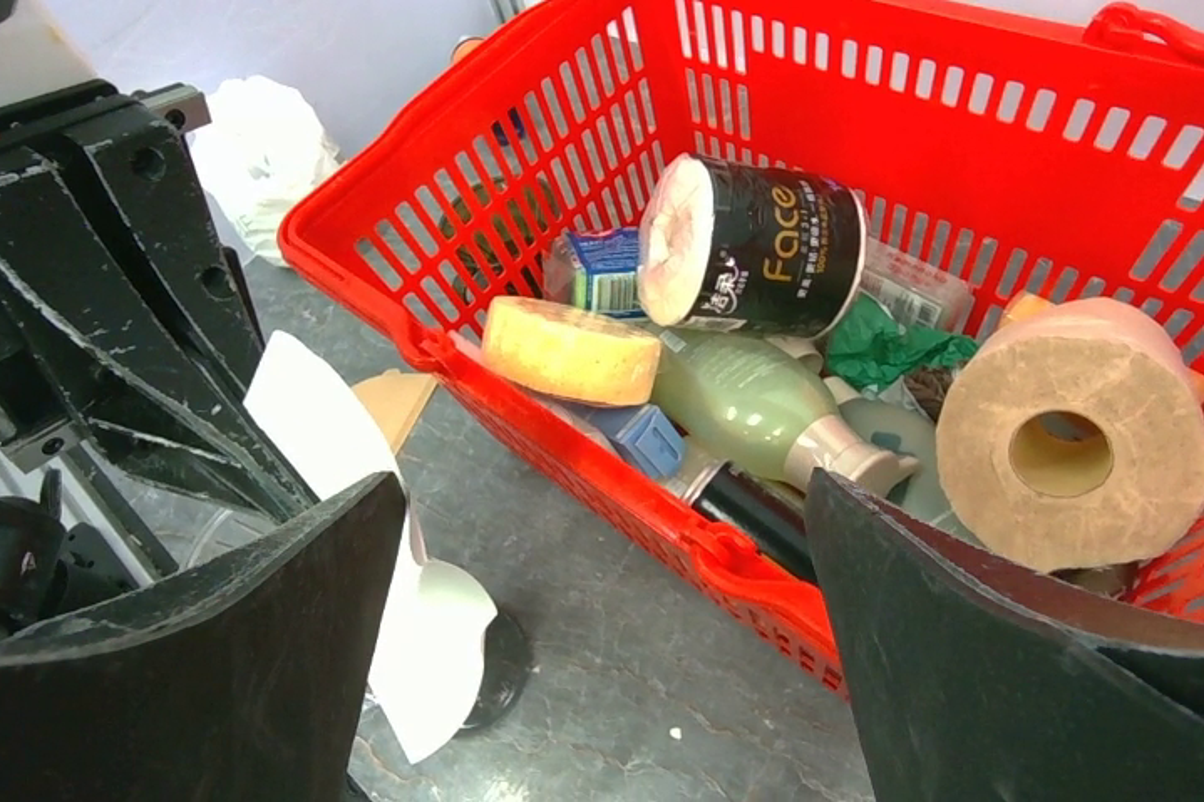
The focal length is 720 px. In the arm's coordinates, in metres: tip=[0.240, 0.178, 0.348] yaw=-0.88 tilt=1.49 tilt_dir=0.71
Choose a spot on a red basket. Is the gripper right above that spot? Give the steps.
Red basket: pixel (1080, 163)
Going straight down, the gripper lands at: (725, 751)
Gap right in the picture: about 0.221 m
Gap up in the picture: about 0.240 m
Picture right, in the arm's axes = (cos(yaw), sin(yaw)) = (cos(-0.88), sin(-0.88)) = (0.637, -0.771)
Picture up, in the arm's axes = (-sin(yaw), cos(yaw)) = (0.771, 0.637)
Move = gap right * picture right + gap up * picture up = 0.221 * (0.637, -0.771) + 0.240 * (0.771, 0.637) = (0.326, -0.018) m
Target = tip + move = (0.240, 0.178) + (0.326, -0.018) = (0.566, 0.160) m
Distance to move = sqrt(0.326^2 + (-0.018)^2) = 0.326 m
Lined up (within 0.02 m)? 0.326 >= 0.02, so no
